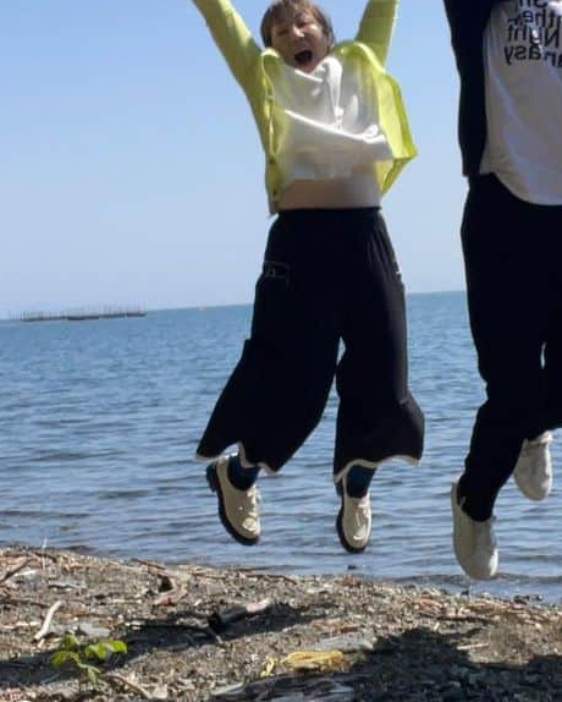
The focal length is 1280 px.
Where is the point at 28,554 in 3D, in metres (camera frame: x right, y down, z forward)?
(-1.45, 1.17, 7.58)

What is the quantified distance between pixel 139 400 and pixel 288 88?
25.0 metres

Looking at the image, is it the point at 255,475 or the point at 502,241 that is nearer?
the point at 502,241

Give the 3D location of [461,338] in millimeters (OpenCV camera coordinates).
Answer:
(8811, -635, 61872)

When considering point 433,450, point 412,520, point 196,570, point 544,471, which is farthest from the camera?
point 433,450

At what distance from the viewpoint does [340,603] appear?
19.0ft

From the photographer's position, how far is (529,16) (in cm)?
478

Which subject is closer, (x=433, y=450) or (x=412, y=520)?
(x=412, y=520)

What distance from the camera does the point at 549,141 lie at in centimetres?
474

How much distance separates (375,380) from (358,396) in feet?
0.39

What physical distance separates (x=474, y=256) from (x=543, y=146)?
49cm

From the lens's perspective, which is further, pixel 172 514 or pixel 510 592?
pixel 172 514

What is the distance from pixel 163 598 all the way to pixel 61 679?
1356mm

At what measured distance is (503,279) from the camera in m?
4.76

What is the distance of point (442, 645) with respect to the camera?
16.1ft

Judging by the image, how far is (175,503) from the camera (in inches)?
517

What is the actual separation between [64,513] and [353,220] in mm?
8303

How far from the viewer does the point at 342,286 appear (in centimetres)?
541

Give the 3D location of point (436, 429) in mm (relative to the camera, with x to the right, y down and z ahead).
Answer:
(2508, 1261, 20428)

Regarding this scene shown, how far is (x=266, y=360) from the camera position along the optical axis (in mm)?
5557

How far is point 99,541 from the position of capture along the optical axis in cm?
1119

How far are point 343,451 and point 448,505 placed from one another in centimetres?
673

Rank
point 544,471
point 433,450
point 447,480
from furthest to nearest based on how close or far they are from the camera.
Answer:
point 433,450 > point 447,480 > point 544,471
